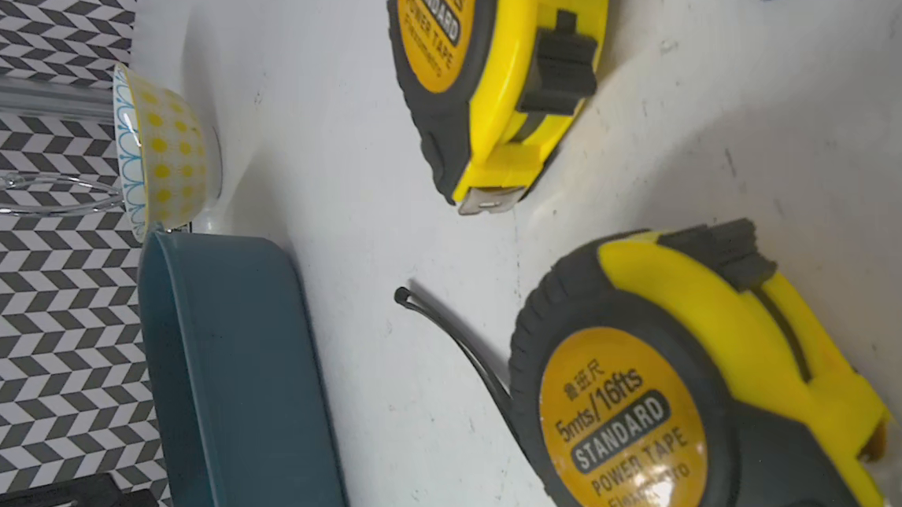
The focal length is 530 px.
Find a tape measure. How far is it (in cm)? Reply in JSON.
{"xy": [688, 409], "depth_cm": 9.1}
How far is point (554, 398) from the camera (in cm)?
11.3
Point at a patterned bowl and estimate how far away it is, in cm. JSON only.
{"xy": [168, 156], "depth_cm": 35.9}
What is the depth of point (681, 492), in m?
0.095
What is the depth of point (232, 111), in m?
0.356
